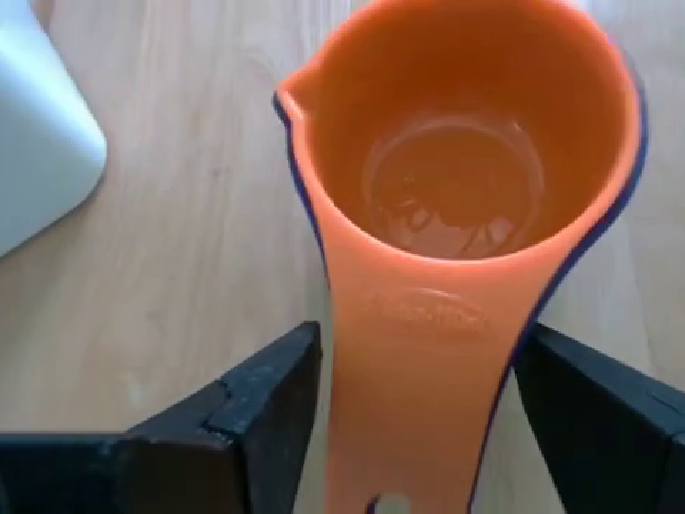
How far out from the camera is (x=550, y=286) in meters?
0.09

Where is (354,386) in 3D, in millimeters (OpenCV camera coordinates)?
(3, 27, 97)

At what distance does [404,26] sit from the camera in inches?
4.97

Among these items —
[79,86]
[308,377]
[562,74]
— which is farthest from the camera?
[79,86]

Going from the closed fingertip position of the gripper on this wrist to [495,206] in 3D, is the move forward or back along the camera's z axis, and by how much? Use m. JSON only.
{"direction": "forward", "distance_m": 0.032}

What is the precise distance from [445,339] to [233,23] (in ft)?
0.56

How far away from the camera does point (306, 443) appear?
0.09 meters

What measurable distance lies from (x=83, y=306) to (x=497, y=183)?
0.15 meters

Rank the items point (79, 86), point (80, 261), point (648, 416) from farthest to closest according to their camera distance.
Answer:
1. point (79, 86)
2. point (80, 261)
3. point (648, 416)

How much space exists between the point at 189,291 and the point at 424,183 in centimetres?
8.9

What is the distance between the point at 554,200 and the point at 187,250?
12.4 cm

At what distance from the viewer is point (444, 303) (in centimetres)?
9.3

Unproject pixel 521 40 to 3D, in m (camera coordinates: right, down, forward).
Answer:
(0.048, -0.058, 0.120)

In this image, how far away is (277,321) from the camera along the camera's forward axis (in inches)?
6.11

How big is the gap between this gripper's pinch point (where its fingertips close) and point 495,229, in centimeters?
5.1

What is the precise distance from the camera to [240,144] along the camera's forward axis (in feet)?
0.59

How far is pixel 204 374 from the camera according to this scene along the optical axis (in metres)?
0.15

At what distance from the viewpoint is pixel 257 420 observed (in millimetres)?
64

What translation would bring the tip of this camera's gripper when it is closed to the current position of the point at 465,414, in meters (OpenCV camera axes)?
(0.008, 0.013, -0.016)

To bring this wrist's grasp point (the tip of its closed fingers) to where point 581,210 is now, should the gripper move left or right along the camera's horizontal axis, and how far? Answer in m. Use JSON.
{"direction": "right", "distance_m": 0.041}

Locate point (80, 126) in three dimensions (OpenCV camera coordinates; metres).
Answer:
(-0.095, -0.048, 0.174)

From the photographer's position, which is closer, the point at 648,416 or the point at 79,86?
the point at 648,416

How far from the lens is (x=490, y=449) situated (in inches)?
5.20

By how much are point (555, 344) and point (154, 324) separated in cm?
13.0

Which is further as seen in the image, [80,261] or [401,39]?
[80,261]

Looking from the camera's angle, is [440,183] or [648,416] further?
[440,183]

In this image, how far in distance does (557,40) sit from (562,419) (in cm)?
9.1
